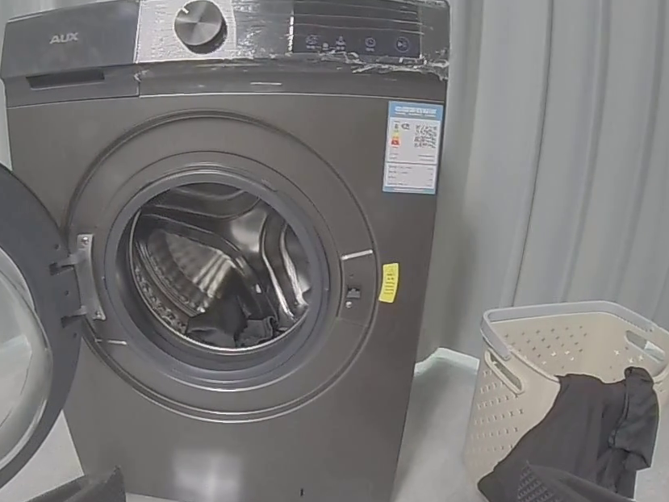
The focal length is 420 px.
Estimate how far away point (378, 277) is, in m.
0.557
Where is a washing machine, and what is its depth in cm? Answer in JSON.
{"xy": [197, 257], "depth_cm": 87.6}
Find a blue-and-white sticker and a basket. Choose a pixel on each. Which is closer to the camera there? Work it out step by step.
Blue-and-white sticker: pixel (412, 149), depth ≈ 49.9 cm
Basket: pixel (547, 343), depth ≈ 83.4 cm
Comparison: 49.9 < 83.4
Closer: blue-and-white sticker
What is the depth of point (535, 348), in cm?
83.1
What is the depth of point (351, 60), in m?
0.455
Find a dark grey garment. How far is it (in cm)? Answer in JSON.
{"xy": [595, 433], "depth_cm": 54.7}
